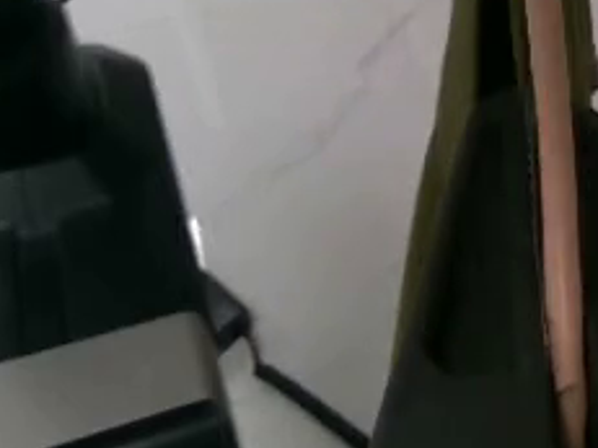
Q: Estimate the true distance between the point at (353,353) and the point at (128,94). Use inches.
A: ~28.7 inches
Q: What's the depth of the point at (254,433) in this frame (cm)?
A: ~115.3 centimeters
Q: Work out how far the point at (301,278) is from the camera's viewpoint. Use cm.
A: ~127.8 centimeters
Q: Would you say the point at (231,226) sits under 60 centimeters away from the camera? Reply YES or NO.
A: NO
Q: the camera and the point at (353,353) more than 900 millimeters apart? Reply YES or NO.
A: YES
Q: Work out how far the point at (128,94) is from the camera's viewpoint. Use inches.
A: ~21.2 inches
